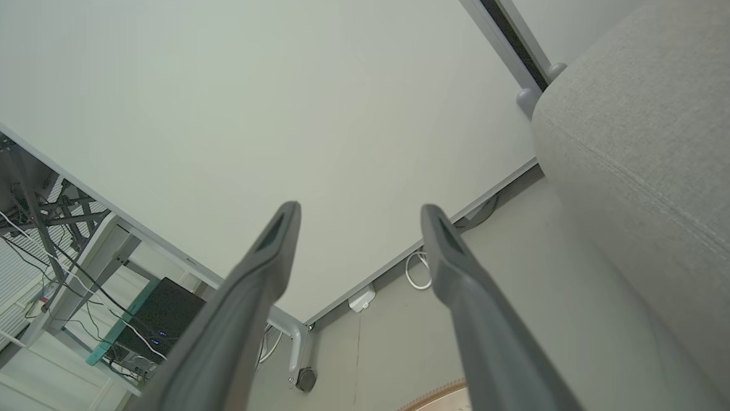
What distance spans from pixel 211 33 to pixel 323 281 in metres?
0.720

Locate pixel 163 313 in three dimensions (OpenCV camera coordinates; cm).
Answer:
(-126.0, 67.5, 186.3)

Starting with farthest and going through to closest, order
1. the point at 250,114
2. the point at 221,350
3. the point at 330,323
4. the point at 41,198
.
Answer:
the point at 41,198
the point at 330,323
the point at 250,114
the point at 221,350

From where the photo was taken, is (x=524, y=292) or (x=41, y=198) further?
(x=41, y=198)

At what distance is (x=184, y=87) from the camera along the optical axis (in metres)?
0.662

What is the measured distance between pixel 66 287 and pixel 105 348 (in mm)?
521

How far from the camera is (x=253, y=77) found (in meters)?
0.653

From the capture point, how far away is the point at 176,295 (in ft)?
6.693

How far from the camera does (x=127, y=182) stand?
78.4 cm

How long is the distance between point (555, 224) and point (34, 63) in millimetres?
1241

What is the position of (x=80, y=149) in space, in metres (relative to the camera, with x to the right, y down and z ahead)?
(-0.726, -0.143, 0.735)

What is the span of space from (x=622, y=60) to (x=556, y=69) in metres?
0.377

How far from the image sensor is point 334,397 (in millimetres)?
831

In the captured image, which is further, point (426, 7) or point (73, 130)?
point (73, 130)

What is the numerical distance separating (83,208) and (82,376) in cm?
158.5

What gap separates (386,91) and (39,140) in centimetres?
88.7

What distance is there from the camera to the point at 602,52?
0.358 m

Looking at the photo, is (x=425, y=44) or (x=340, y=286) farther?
(x=340, y=286)

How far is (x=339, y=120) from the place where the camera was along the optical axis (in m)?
0.702

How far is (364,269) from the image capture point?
3.068ft

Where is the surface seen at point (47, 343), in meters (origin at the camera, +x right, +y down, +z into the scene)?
(-2.175, 0.950, 1.950)

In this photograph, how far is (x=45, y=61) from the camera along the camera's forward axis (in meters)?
0.628

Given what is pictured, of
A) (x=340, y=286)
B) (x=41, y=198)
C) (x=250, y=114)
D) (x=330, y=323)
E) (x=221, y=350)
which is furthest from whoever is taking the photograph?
(x=41, y=198)
